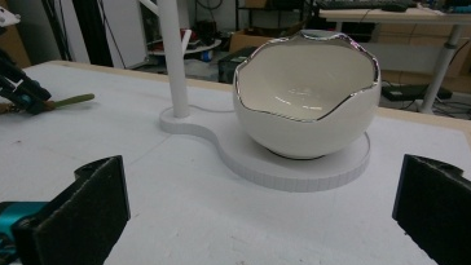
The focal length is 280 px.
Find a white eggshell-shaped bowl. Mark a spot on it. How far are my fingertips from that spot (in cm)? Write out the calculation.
Where the fingertips would meet: pixel (252, 171), depth ≈ 11.2 cm
White eggshell-shaped bowl: pixel (307, 80), depth ≈ 30.9 cm
Forward = object depth - fingertip depth = 30.9 - 11.2 = 19.7 cm
Right of the fingertips ≈ 7.6 cm
Down from the fingertips ≈ -8.8 cm
Total distance = sqrt(forward^2 + right^2 + down^2) = sqrt(19.7^2 + 7.6^2 + (-8.8)^2) = 22.9 cm
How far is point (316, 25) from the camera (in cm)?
221.6
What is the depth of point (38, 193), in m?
0.27
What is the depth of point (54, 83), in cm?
53.0
